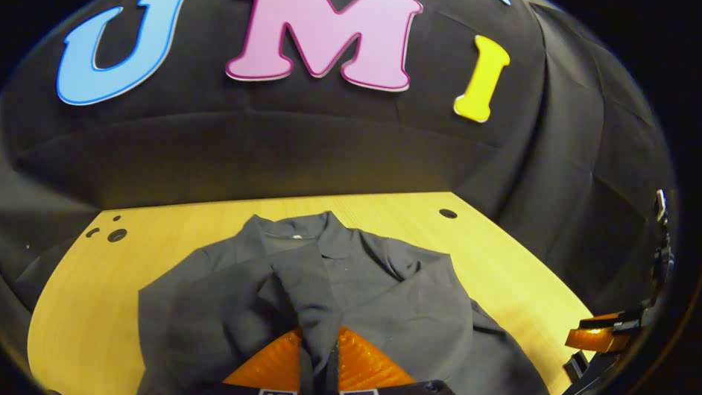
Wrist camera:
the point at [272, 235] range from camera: 43 centimetres
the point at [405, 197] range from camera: 68 centimetres
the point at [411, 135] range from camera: 55 centimetres
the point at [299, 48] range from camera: 35 centimetres
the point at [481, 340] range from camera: 24 centimetres
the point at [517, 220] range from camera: 68 centimetres
